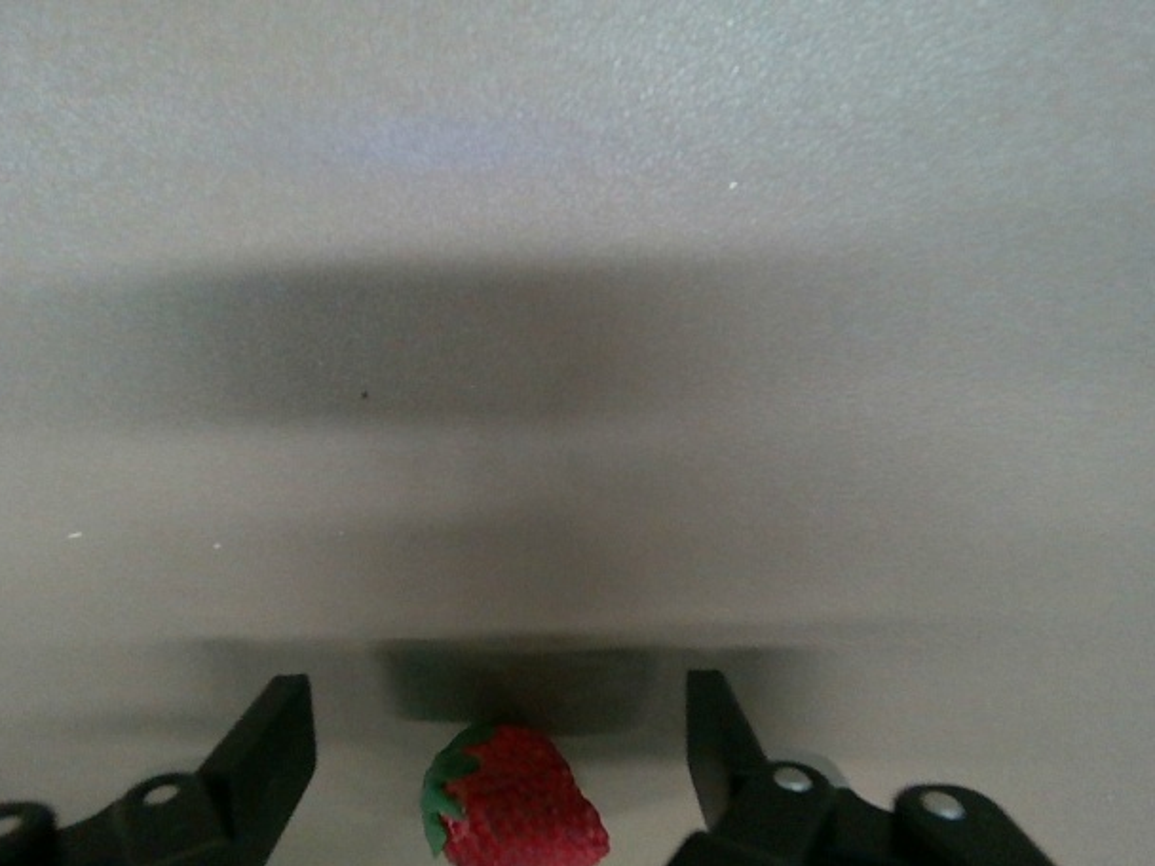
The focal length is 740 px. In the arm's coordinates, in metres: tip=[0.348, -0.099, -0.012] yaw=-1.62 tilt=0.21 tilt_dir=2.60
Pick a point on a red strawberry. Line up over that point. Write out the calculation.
Red strawberry: pixel (506, 811)
Spot straight below the gripper: (503, 726)
Gap right in the picture ≈ 0.004 m
Gap up in the picture ≈ -0.004 m
Picture right, in the arm's axes = (cos(yaw), sin(yaw)) = (cos(-1.62), sin(-1.62)) = (-0.049, -0.999)
Picture up, in the arm's axes = (-sin(yaw), cos(yaw)) = (0.999, -0.049)
Move = gap right × picture right + gap up × picture up = 0.004 × (-0.049, -0.999) + (-0.004) × (0.999, -0.049) = (-0.004, -0.004) m
Target = tip + move = (0.348, -0.099) + (-0.004, -0.004) = (0.344, -0.103) m
Length of the move = √((-0.004)² + (-0.004)²) = 0.006 m
Lined up before moving (within 0.02 m)? 0.006 < 0.02, so yes
